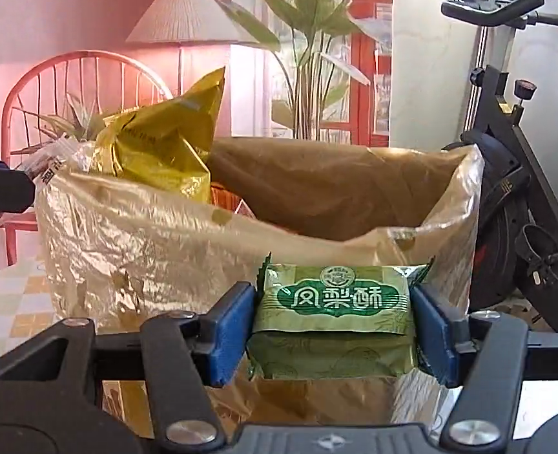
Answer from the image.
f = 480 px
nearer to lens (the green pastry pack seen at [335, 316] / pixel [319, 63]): the green pastry pack seen at [335, 316]
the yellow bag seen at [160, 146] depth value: 11.6 inches
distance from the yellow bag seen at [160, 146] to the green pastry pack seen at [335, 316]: 8.1 inches
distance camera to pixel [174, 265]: 10.0 inches
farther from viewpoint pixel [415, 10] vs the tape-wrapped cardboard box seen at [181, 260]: pixel [415, 10]
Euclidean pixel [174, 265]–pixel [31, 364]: 6.9 inches
